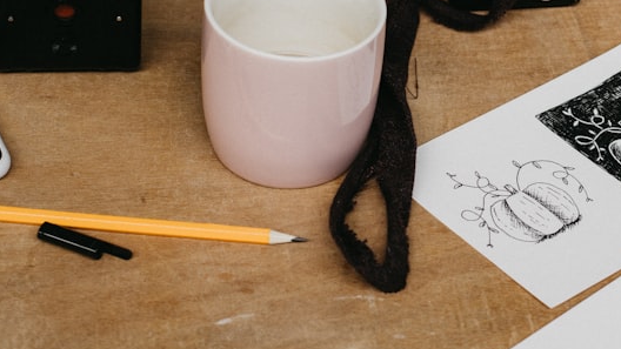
Input: How far is the spot at x=594, y=51 from me, looking through this camera (m)?
Output: 1.071
Input: How far is the black pen clip at x=80, y=242 from me, looking through this camera (m)?
Output: 0.912
Input: How far is the white ceramic mug from me, looking through this camera (m)?
Output: 0.896
Input: How far is the spot at x=364, y=327 from me, looking through this camera (m)?
Output: 0.904
Input: How far is the spot at x=583, y=270 from me, looking through this camera (m)?
Output: 0.945
Input: How far is the spot at x=321, y=153 from me, looking through this camera (m)?
Output: 0.944
Input: Taking depth into account, what's the distance between the white ceramic mug at x=289, y=66 and the black pen clip at x=80, y=242 (m)?
Output: 0.129
Input: Work out how far the spot at x=364, y=327 is from the spot at x=594, y=51. [m]
Output: 0.238
